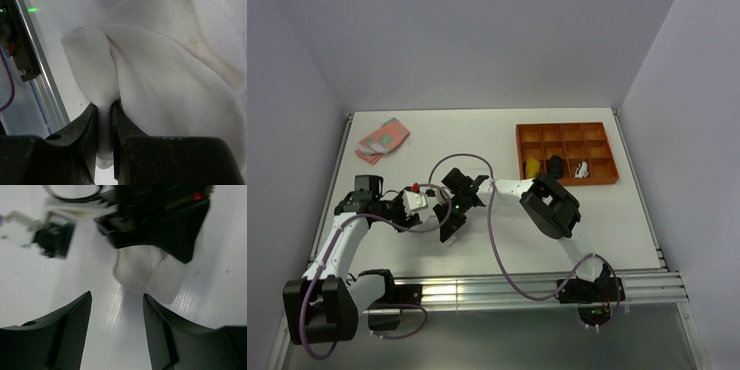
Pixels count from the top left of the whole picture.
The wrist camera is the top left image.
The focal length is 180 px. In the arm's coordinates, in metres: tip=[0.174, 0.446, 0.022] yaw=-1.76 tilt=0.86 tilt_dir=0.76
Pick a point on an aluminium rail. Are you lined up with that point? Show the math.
Aluminium rail: pixel (39, 64)
Going straight down, the gripper lands at: (115, 98)
Gap right in the picture ≈ -0.147 m
Gap up in the picture ≈ -0.001 m
Picture right, in the arm's axes = (cos(yaw), sin(yaw)) = (cos(-1.76), sin(-1.76)) = (-0.188, -0.982)
Picture up, in the arm's axes = (-sin(yaw), cos(yaw)) = (0.982, -0.188)
Move = gap right * picture right + gap up * picture up = -0.147 * (-0.188, -0.982) + (-0.001) * (0.982, -0.188) = (0.027, 0.145) m
Goal = tip + move = (0.174, 0.446) + (0.027, 0.145) = (0.201, 0.591) m
Length of the move = sqrt(0.027^2 + 0.145^2) = 0.147 m
Lined up (within 0.02 m)? 0.147 >= 0.02, so no
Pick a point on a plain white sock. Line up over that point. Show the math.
Plain white sock: pixel (166, 64)
Going straight down, the gripper lands at: (115, 98)
Gap right in the picture ≈ 0.045 m
Gap up in the picture ≈ 0.042 m
Picture right, in the arm's axes = (cos(yaw), sin(yaw)) = (cos(-1.76), sin(-1.76)) = (-0.188, -0.982)
Picture up, in the arm's axes = (-sin(yaw), cos(yaw)) = (0.982, -0.188)
Move = gap right * picture right + gap up * picture up = 0.045 * (-0.188, -0.982) + 0.042 * (0.982, -0.188) = (0.033, -0.052) m
Goal = tip + move = (0.174, 0.446) + (0.033, -0.052) = (0.207, 0.394) m
Length of the move = sqrt(0.033^2 + (-0.052)^2) = 0.062 m
Lined up to begin with (within 0.02 m)? 0.062 >= 0.02, so no
